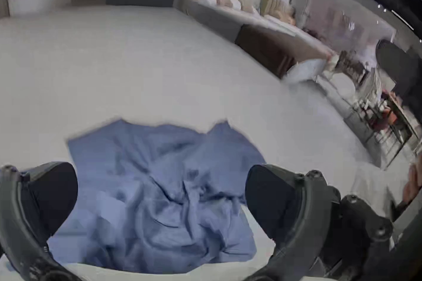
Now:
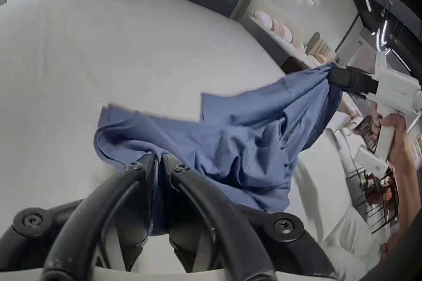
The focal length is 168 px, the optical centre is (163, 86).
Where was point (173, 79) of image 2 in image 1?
[69, 113]
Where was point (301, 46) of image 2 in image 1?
[253, 10]
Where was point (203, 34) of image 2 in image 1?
[122, 39]
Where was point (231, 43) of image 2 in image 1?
[159, 36]
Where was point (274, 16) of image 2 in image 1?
out of view
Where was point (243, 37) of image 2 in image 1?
[179, 23]
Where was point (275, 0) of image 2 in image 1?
out of view
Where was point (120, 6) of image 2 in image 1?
[29, 44]
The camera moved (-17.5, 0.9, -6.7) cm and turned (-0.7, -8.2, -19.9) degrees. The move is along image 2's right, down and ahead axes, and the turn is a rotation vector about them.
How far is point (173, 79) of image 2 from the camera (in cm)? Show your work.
Match in image 1: (69, 113)
Lens distortion: too large to triangulate
Depth by eye ~ 39.3 cm
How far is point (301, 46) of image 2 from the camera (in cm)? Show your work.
Match in image 1: (253, 10)
Lens distortion: too large to triangulate
Depth by eye ~ 258.6 cm
